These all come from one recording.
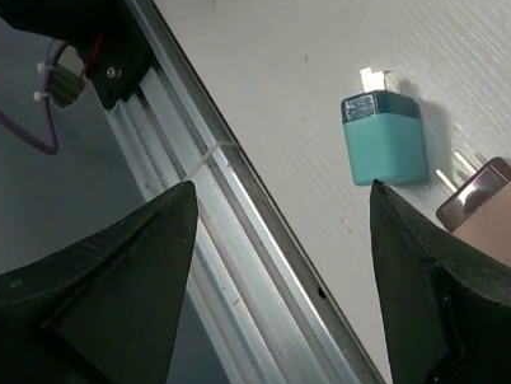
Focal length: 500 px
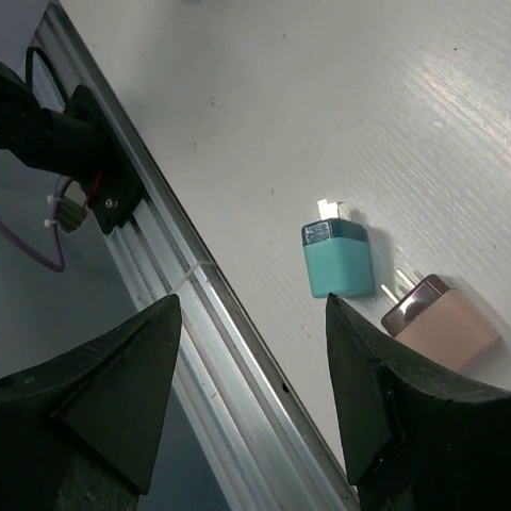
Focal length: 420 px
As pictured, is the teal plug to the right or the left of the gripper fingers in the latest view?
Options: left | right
right

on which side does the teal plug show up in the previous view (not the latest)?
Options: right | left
right

